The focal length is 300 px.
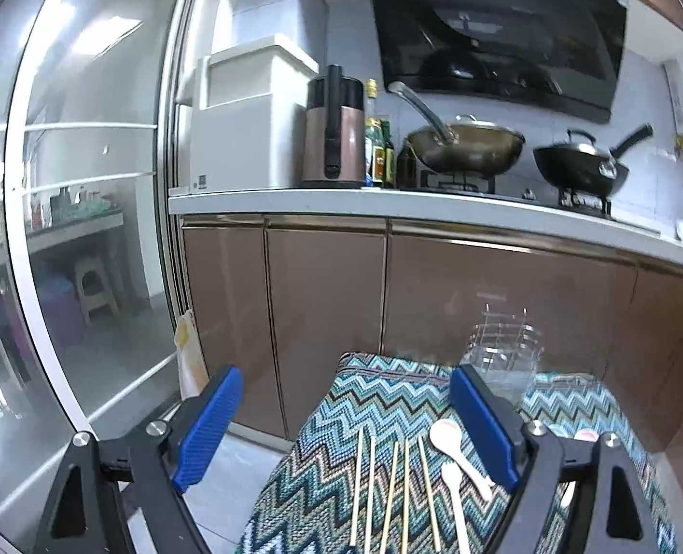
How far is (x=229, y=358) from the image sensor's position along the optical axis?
0.766 metres

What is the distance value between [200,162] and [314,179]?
11.60 inches

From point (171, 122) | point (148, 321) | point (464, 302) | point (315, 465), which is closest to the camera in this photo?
point (315, 465)

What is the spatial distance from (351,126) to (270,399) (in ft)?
2.395

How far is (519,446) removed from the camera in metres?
0.060

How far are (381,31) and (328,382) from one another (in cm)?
106.6

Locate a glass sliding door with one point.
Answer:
(62, 249)

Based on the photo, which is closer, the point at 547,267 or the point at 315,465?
the point at 315,465

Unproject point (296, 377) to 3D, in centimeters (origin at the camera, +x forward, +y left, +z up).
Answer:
(71.3, 11.4, -25.3)

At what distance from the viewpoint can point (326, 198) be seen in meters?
0.549

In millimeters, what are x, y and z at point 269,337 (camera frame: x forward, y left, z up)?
(698, 175, -146)

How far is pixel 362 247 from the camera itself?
1.856ft

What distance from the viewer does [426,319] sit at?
571 mm

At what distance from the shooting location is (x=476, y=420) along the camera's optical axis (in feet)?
0.276

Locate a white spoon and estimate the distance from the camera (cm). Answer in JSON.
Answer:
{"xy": [453, 444], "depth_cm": 36.2}

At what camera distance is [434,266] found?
0.535 metres

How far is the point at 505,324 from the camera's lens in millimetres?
523

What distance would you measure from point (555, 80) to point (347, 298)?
3.397 ft

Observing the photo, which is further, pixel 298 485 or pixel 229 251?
pixel 229 251
